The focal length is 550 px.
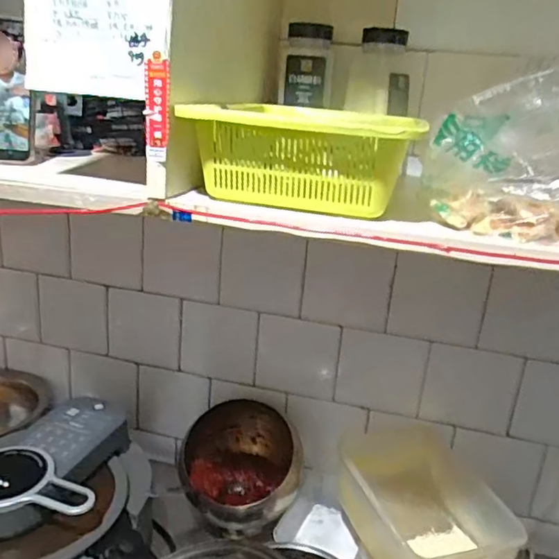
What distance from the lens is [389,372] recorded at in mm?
1008

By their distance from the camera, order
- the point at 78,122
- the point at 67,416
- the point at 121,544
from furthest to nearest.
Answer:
1. the point at 67,416
2. the point at 78,122
3. the point at 121,544

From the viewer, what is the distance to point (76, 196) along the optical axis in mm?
563

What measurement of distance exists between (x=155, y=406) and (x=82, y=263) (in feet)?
1.05

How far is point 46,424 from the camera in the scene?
872 mm

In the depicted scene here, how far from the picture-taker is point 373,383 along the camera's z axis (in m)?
1.02

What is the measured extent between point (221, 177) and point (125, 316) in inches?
24.70

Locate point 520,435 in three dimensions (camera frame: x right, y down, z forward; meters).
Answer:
(0.433, 0.281, 0.994)

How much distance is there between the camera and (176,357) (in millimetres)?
1088

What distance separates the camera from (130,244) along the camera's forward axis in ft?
3.41

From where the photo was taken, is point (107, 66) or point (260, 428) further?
point (260, 428)

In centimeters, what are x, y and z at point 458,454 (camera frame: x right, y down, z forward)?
(32.0, 31.3, 98.8)

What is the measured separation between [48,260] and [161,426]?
1.327 ft

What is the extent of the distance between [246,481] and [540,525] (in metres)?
0.56

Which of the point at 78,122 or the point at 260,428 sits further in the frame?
the point at 260,428

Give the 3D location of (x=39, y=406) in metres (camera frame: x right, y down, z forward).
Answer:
(-0.497, 0.264, 1.148)

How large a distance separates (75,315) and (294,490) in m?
0.55

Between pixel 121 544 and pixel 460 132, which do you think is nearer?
pixel 460 132

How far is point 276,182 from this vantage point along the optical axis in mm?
549

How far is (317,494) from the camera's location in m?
1.06

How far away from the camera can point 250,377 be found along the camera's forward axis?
106.8cm

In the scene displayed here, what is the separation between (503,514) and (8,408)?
37.56 inches

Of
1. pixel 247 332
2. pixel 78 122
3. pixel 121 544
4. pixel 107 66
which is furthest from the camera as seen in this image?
pixel 247 332
